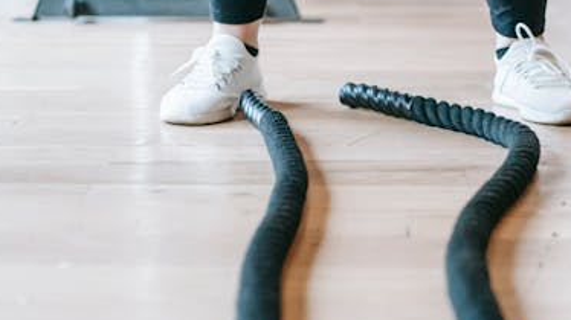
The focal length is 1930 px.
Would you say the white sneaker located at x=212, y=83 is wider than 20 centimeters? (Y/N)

N

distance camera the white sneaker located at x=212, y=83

272.2 centimeters

